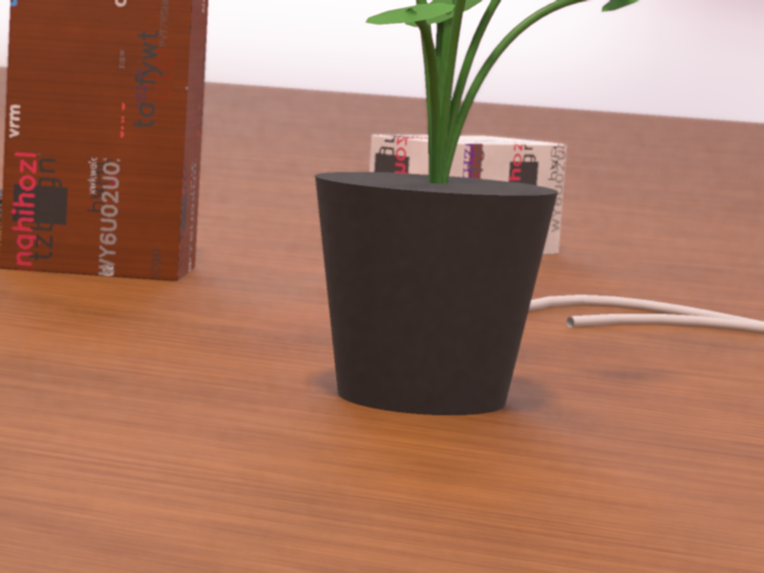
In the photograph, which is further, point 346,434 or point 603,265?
point 603,265

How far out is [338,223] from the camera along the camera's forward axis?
0.70 metres

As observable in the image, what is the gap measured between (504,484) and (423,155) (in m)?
0.65

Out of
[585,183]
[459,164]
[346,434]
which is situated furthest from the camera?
[585,183]

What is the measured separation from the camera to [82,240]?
1.03 m

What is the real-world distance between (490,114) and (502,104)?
0.99 meters

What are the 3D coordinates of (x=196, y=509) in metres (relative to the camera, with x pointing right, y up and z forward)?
(-0.054, -0.065, 0.536)

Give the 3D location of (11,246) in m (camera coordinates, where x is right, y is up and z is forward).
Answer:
(-0.207, 0.022, 1.032)

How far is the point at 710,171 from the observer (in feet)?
8.29

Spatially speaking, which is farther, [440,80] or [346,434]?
[440,80]

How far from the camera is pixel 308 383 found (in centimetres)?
74.7

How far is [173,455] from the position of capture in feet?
1.98

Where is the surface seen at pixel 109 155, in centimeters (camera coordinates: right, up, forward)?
(-15.1, 7.3, 102.3)

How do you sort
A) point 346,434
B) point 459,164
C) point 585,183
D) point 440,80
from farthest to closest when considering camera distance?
point 585,183
point 459,164
point 440,80
point 346,434

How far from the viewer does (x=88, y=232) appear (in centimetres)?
102.9

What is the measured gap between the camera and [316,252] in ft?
4.00

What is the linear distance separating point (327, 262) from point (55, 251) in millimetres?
357

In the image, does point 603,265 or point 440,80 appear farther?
point 603,265

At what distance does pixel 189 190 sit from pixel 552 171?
334 millimetres

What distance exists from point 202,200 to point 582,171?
0.87 m

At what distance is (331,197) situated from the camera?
697 mm

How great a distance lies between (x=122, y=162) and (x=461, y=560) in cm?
56.6

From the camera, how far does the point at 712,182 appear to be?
226.9 cm
